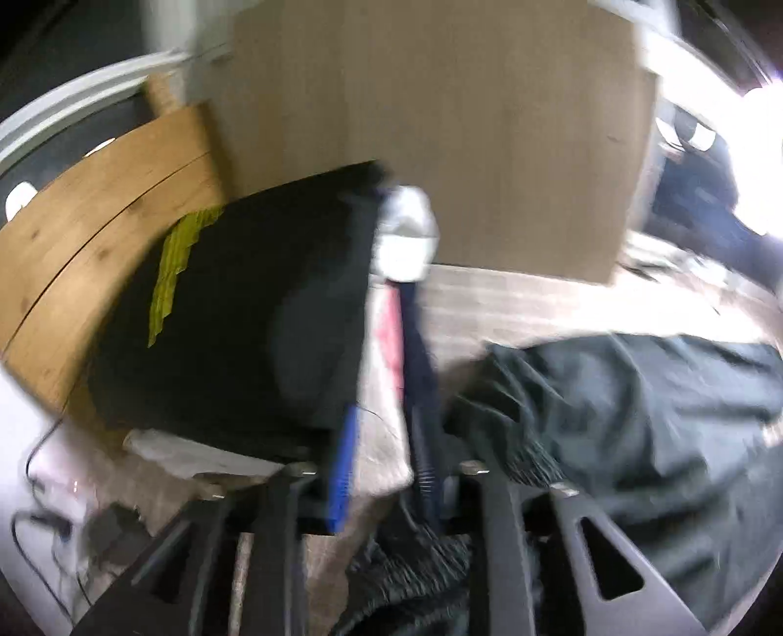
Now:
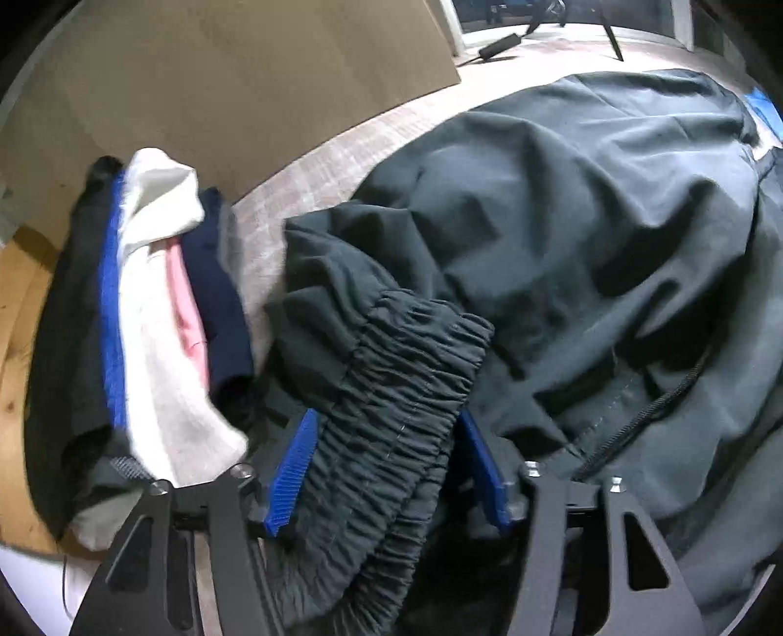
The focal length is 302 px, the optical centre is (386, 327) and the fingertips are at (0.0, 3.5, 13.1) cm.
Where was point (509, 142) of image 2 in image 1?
[622, 379]
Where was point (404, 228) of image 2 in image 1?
[552, 405]
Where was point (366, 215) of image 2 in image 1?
[537, 383]
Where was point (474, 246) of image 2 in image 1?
[578, 431]
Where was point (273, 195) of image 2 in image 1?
[456, 287]
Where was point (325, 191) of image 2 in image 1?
[499, 320]
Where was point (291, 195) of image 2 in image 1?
[473, 302]
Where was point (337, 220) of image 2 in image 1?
[519, 370]
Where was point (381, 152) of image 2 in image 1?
[545, 320]
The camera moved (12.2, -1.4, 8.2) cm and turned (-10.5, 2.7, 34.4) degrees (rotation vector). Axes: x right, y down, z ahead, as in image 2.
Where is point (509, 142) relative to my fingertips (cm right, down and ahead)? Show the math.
In image 1: (622, 379)
Lens distortion: too large to triangulate
Depth by eye ≈ 14.9 cm
Right of the camera ≈ 7.6 cm
Down from the camera ≈ -11.4 cm
From the fingertips = (right, down, depth) - fingertips = (7.6, -11.4, 14.9) - (0.0, 3.5, 13.1) = (7.6, -14.9, 1.8) cm
If I closed now, would that point be between the fingertips? no
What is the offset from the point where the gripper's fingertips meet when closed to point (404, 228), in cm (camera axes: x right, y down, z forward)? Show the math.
In image 1: (552, 405)
Lens distortion: too large to triangulate
Depth by eye ≈ 13.8 cm
Right of the camera ≈ 0.9 cm
Down from the camera ≈ -4.7 cm
From the fingertips = (right, down, depth) - fingertips = (0.9, -4.7, 13.8) - (0.0, 3.5, 13.1) = (0.9, -8.2, 0.7) cm
If I closed now, would that point be between the fingertips? no
